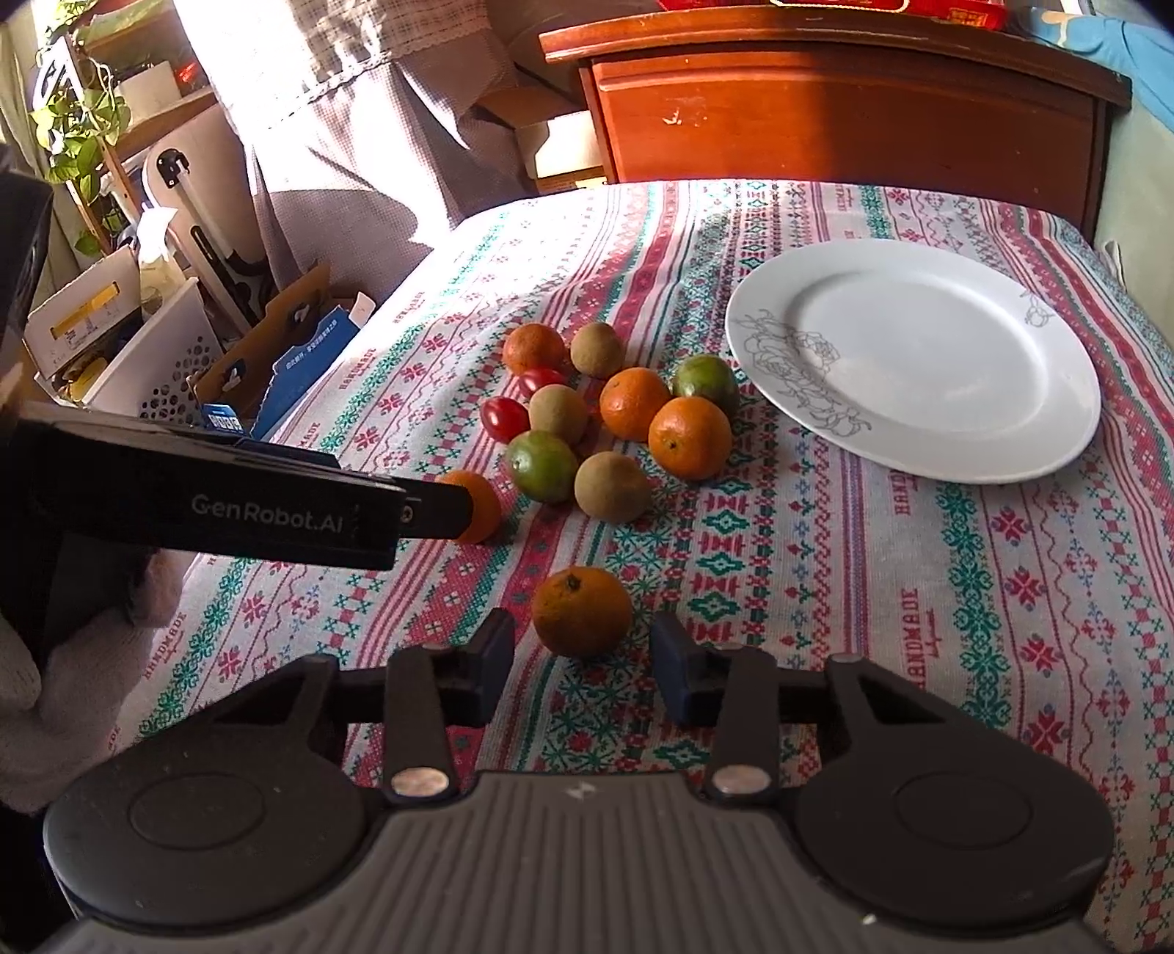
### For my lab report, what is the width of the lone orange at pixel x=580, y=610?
3.1 cm

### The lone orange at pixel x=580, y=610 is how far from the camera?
16.2 cm

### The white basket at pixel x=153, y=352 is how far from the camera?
51.7 cm

